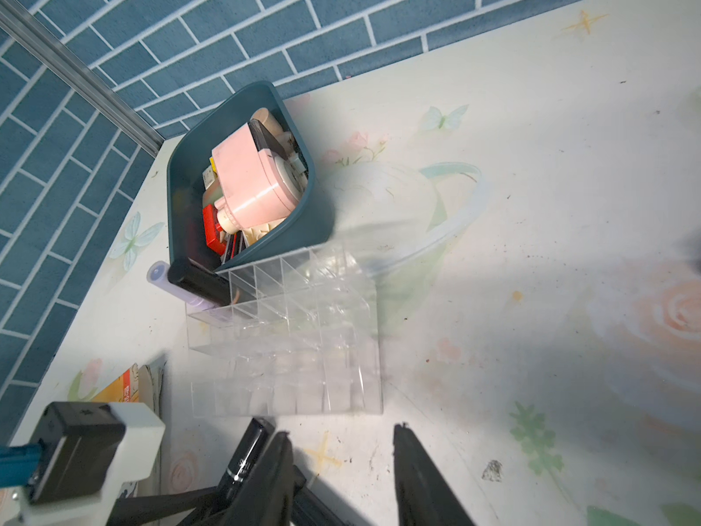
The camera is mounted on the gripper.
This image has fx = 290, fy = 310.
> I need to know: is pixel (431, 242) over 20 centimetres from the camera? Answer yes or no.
Yes.
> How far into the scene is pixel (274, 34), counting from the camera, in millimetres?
408 millimetres.
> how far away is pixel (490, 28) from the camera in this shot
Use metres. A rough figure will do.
0.36 metres.
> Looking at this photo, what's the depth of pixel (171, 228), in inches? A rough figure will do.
12 inches.
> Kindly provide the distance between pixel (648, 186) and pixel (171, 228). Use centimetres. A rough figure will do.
40 centimetres.
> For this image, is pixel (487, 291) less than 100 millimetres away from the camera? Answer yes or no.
No.
